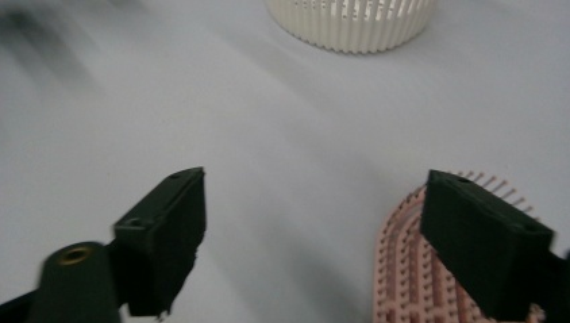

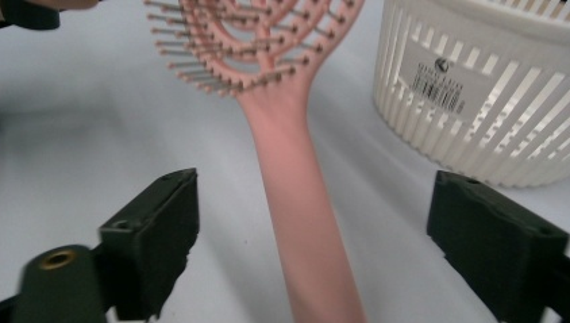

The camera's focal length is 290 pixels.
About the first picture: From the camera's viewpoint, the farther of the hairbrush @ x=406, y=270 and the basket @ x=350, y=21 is the basket.
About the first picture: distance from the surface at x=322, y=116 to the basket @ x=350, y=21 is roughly 71mm
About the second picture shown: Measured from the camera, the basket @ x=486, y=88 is 137mm away.
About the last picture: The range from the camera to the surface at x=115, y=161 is 218mm.
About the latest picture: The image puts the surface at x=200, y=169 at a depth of 207mm.
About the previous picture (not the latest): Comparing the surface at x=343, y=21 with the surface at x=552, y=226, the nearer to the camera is the surface at x=552, y=226.
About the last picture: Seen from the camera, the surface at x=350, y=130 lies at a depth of 218mm.
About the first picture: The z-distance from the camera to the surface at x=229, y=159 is 189mm.
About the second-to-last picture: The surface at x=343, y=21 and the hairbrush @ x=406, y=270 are 166mm apart.
